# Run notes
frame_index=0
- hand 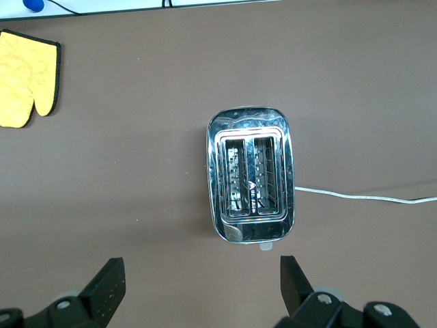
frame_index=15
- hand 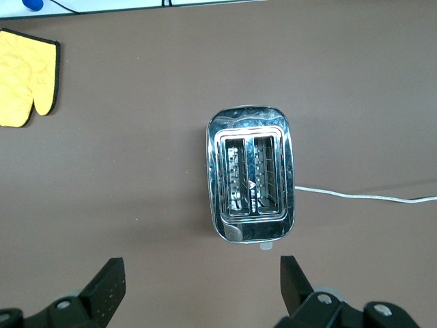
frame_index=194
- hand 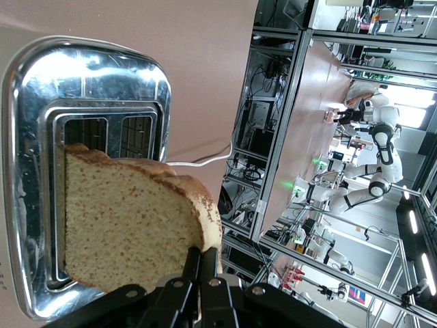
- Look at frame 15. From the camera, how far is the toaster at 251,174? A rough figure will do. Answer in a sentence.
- From where the picture was taken, the toaster at 251,174 is about 47 cm away.
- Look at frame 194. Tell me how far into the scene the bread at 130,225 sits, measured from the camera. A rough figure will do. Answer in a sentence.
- Relative to the camera, the bread at 130,225 sits at a depth of 18 cm.
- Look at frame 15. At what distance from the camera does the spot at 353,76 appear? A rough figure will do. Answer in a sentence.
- The camera is separated from the spot at 353,76 by 64 cm.
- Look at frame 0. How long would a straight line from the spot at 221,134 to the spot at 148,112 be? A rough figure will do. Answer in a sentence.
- The distance from the spot at 221,134 to the spot at 148,112 is 27 cm.
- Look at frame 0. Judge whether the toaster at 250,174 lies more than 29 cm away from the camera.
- yes
